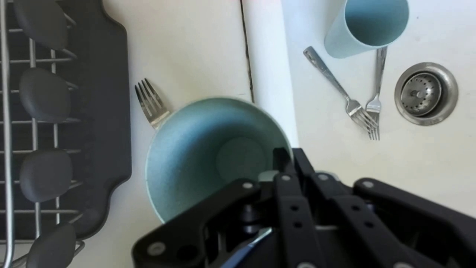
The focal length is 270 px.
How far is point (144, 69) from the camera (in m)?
0.320
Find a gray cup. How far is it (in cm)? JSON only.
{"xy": [370, 21], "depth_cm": 43.5}
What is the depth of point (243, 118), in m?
0.196
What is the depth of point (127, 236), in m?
0.322
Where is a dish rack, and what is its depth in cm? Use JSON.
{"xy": [30, 219], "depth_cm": 27.1}
